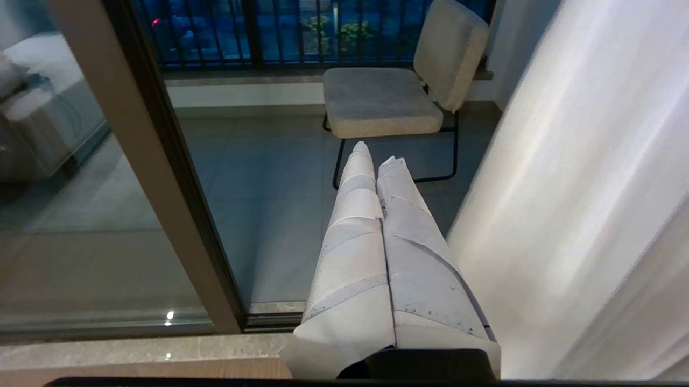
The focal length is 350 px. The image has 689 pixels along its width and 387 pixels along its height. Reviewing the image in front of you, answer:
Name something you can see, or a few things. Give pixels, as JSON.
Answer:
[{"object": "chair", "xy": [387, 97]}]

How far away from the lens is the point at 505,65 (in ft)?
8.311

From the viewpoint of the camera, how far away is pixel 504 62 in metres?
2.518
